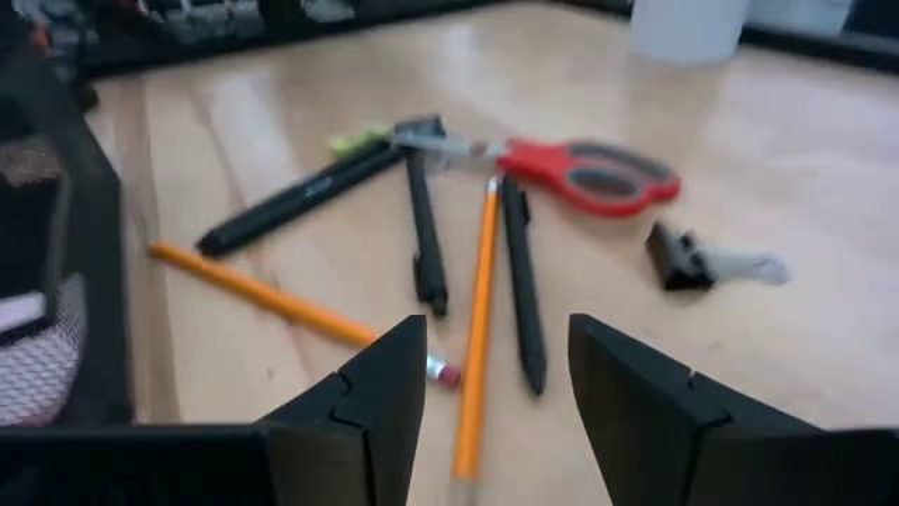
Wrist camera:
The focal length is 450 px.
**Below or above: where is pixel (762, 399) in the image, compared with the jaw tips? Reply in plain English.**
Pixel (762, 399) appears below the jaw tips in the image.

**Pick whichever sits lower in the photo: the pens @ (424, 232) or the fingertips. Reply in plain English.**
The fingertips are lower in the photo.

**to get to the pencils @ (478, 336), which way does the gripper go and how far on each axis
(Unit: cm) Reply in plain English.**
The arm brings its fingertips to the pencils @ (478, 336) by translating the gripper 0.0 centimetres left, 3.5 centimetres down and 5.7 centimetres forward.

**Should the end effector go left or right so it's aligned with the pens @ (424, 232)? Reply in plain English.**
To bring the tool in line with the pens @ (424, 232), nudge it left.

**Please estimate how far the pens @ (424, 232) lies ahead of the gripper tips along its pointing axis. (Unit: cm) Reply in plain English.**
The fingertips would draw even with the pens @ (424, 232) after a forward move of 11.9 centimetres.

